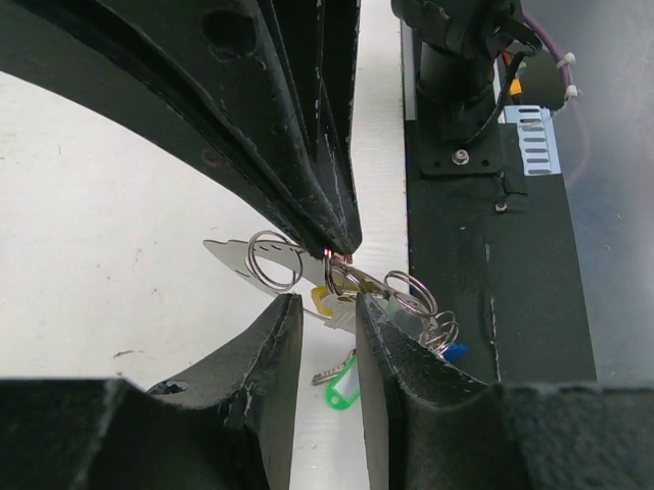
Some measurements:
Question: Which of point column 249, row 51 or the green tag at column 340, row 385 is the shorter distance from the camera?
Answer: point column 249, row 51

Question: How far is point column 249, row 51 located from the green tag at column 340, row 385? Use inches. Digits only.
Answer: 10.8

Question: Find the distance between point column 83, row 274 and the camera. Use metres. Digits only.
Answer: 0.353

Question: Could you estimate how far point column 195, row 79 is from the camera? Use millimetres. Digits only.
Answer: 73

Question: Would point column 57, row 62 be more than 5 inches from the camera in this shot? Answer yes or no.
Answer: no

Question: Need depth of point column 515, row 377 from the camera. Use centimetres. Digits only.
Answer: 30.6

